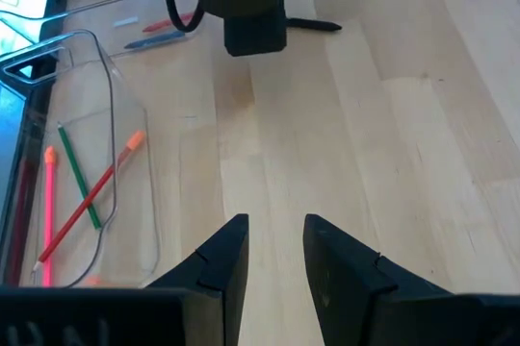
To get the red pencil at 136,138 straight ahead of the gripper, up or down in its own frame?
Down
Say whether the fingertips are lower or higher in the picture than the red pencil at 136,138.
Lower
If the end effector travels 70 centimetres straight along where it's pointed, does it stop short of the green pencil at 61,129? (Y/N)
N
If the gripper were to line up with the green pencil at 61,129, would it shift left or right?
Left
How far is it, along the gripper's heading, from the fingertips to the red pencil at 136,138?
27.2 centimetres
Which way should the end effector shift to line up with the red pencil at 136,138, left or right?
Left
